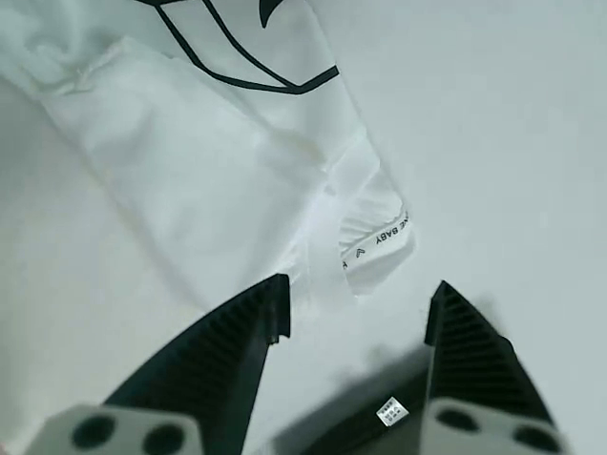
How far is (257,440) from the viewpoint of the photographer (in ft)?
0.868

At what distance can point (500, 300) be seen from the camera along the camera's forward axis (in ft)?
0.908

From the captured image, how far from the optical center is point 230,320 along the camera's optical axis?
0.110 meters

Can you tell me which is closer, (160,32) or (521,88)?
(160,32)

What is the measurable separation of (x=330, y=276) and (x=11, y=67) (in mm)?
185

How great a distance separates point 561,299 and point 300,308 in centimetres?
17.9

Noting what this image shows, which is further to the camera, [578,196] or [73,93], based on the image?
[578,196]

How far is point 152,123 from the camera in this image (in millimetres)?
212

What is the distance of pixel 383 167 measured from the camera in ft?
0.789

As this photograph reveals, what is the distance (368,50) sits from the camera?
0.735ft

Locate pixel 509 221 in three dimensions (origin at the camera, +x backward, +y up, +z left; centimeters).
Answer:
(-26.5, 0.4, -12.7)

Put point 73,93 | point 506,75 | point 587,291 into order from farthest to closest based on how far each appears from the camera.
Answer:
point 587,291
point 506,75
point 73,93

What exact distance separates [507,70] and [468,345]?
200 millimetres

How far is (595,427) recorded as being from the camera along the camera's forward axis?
321 mm

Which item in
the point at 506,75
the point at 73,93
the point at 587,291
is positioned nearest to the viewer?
the point at 73,93

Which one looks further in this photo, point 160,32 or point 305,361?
point 305,361

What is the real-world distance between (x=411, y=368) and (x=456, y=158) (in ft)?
0.442

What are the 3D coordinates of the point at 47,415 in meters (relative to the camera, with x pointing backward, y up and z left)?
(-0.235, -0.101, 0.138)

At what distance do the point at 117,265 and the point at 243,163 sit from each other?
8.3cm

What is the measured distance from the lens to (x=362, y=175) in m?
0.239

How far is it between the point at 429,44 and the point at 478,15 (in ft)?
0.104

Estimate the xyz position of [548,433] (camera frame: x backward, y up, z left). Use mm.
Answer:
(-72, -35, -42)

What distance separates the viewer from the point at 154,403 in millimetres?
83
